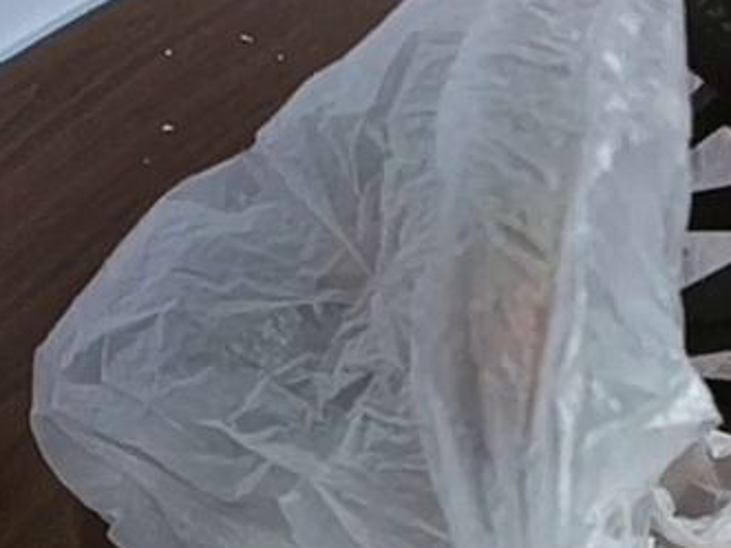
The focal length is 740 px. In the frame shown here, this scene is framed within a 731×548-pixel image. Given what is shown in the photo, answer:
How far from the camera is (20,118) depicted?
0.466 meters

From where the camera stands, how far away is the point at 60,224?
411 millimetres

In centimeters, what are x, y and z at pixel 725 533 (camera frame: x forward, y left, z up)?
(21.4, -11.7, -8.6)

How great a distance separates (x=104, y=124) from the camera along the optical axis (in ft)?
1.528

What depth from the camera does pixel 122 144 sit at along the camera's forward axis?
1.492 feet

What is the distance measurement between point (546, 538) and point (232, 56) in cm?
49.4

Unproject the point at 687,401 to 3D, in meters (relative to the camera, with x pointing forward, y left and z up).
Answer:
(0.092, -0.043, -0.017)

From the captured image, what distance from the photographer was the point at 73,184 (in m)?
0.431

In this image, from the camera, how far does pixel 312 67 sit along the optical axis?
521 mm

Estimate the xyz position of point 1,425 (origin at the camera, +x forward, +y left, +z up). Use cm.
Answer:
(32.9, 17.9, -6.9)

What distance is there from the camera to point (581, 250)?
0.093 m

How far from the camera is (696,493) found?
22.8cm

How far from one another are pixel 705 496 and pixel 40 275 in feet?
1.125

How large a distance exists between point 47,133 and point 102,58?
0.280ft

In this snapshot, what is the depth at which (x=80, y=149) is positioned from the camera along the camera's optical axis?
0.450 meters

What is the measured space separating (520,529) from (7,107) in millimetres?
496
